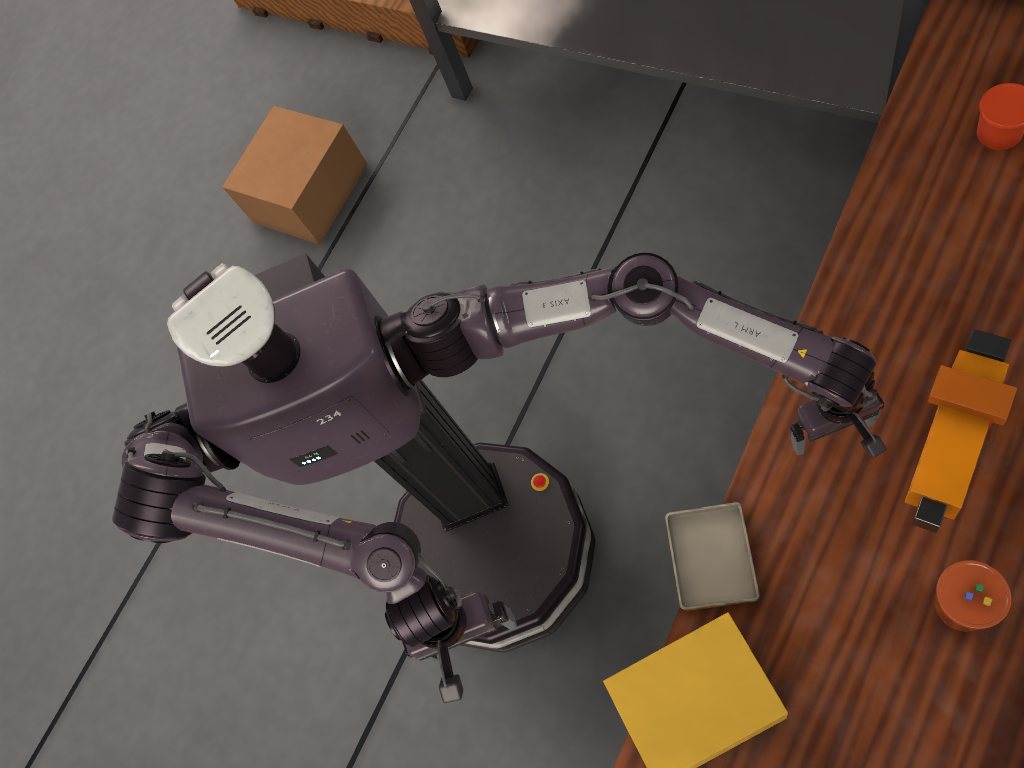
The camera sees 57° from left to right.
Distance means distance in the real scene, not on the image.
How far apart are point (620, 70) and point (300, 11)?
1317mm

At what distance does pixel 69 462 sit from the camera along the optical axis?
123.25 inches

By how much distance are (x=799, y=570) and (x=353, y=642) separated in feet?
4.67

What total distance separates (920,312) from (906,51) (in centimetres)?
81.6

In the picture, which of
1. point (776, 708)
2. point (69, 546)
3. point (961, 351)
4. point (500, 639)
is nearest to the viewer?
point (776, 708)

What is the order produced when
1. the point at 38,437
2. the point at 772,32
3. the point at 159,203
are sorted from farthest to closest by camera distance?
the point at 159,203 → the point at 38,437 → the point at 772,32

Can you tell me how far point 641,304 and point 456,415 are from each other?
162.9 centimetres

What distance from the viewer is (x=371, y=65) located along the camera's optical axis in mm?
3530

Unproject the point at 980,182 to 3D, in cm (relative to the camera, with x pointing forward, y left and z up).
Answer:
(188.2, -93.7, 40.3)

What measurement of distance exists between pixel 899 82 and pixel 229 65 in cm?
265.2

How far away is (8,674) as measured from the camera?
2868 mm

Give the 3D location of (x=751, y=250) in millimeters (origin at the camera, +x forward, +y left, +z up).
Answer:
(2842, -723, 403)

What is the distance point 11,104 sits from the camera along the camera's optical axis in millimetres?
3937

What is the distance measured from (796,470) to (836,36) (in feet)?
4.89

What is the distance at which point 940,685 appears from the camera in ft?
5.06

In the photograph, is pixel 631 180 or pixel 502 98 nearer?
pixel 631 180

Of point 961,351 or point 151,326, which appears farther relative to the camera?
point 151,326

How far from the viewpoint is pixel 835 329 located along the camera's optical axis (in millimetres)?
1832

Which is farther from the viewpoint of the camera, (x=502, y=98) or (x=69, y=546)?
(x=502, y=98)

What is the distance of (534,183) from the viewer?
3133 millimetres

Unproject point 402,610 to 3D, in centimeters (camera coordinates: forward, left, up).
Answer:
(108.7, 12.6, -26.2)

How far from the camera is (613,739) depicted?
2383mm

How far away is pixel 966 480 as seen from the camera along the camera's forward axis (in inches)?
59.75
